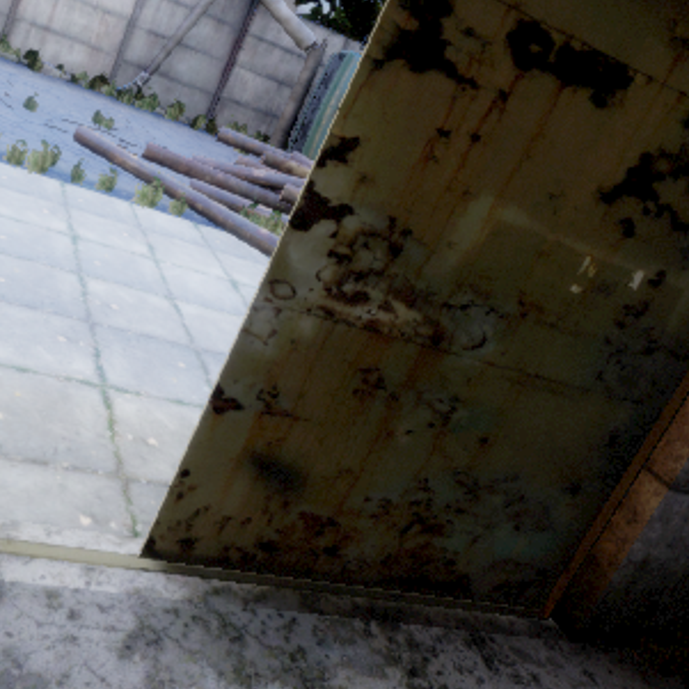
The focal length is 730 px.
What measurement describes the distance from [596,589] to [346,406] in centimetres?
227

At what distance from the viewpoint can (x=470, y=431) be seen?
14.4 feet

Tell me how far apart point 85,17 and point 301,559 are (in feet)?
54.9

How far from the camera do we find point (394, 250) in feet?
11.8

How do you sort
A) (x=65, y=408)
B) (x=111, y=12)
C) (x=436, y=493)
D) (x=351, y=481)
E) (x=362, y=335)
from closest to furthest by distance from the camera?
(x=362, y=335) < (x=351, y=481) < (x=436, y=493) < (x=65, y=408) < (x=111, y=12)

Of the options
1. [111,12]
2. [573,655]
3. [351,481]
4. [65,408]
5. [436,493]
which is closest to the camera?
[351,481]

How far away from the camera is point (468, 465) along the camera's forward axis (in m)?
4.53

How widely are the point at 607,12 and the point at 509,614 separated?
364cm

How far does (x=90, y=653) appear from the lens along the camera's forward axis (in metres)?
3.30

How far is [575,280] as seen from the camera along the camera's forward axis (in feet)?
13.6

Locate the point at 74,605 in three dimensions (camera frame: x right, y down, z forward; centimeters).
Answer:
(-126, 117, 346)

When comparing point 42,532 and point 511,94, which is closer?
point 511,94

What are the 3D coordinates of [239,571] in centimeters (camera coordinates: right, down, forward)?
(-61, 119, 423)

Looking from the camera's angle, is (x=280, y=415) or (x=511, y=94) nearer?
(x=511, y=94)

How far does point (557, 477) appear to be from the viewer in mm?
4875

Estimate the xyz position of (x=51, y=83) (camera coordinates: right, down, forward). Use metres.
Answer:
(-6.73, -5.97, 15.31)

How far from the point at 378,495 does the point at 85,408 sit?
2075 mm

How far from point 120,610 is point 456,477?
6.49 feet

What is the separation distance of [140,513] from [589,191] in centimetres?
303

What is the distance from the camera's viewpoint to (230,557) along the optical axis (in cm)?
415

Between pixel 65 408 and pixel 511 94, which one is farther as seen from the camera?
pixel 65 408

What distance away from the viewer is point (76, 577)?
3.60 metres

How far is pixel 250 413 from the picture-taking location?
3.73m
